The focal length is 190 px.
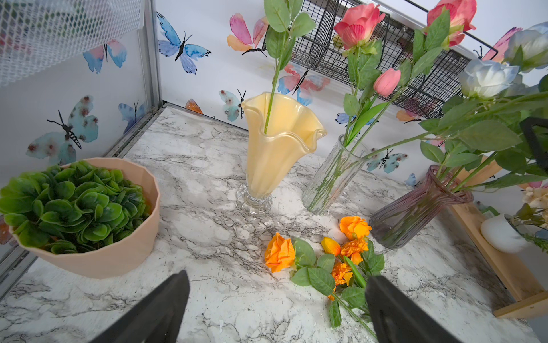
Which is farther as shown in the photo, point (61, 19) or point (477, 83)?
point (477, 83)

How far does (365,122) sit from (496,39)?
468 mm

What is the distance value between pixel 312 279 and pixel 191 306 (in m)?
0.212

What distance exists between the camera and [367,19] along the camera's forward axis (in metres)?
0.321

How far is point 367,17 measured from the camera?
1.050 feet

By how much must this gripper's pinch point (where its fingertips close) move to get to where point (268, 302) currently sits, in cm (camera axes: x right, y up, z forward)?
(-1.5, -16.0, 24.3)

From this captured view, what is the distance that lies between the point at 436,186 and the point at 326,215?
24.2cm

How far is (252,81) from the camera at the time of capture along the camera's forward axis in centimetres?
56.1

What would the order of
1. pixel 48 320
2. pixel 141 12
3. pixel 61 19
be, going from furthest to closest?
pixel 48 320, pixel 141 12, pixel 61 19

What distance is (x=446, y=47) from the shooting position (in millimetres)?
374

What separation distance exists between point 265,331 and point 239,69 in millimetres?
570

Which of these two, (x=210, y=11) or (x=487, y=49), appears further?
(x=487, y=49)

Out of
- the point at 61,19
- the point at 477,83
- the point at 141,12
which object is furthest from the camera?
the point at 477,83

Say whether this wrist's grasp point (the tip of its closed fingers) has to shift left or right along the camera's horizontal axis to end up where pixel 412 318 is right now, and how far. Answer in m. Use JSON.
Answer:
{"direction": "right", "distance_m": 0.045}

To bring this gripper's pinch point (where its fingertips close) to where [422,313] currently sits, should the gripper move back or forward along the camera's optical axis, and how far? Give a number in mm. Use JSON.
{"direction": "back", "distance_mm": 29}

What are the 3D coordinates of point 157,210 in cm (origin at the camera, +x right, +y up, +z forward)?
(-16.5, -4.6, 26.6)

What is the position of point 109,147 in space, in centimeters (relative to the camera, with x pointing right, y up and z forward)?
(-40.4, 6.2, 46.2)

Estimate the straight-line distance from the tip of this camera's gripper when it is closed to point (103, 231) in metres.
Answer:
0.243

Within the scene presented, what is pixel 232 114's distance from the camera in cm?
63.4

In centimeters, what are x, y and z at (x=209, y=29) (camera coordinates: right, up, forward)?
(-16.8, 34.1, 48.2)

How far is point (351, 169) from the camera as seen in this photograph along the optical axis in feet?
1.312

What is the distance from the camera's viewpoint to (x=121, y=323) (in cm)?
6.5

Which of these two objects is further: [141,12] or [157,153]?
[157,153]

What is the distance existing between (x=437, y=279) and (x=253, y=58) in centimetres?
72.9

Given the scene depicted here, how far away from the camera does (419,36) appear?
35.9 centimetres

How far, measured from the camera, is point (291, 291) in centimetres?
36.4

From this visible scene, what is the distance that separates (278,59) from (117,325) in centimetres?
34.7
